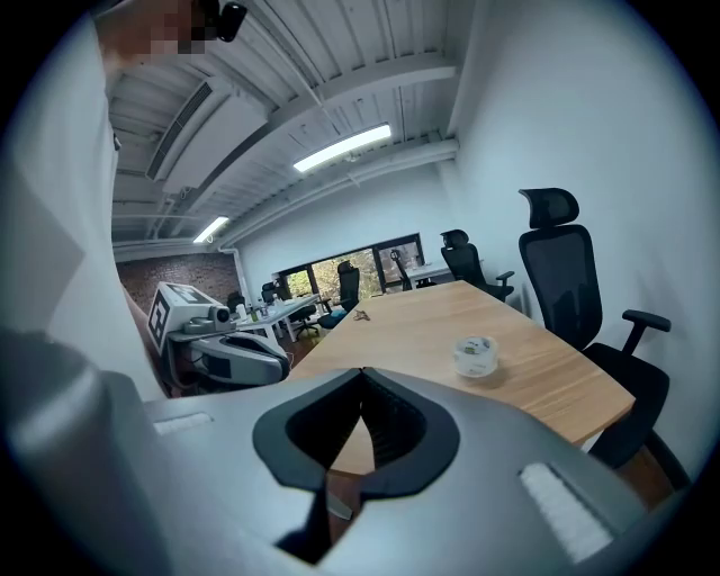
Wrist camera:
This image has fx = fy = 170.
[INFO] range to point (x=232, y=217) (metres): 3.25
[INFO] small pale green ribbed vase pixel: No small pale green ribbed vase visible
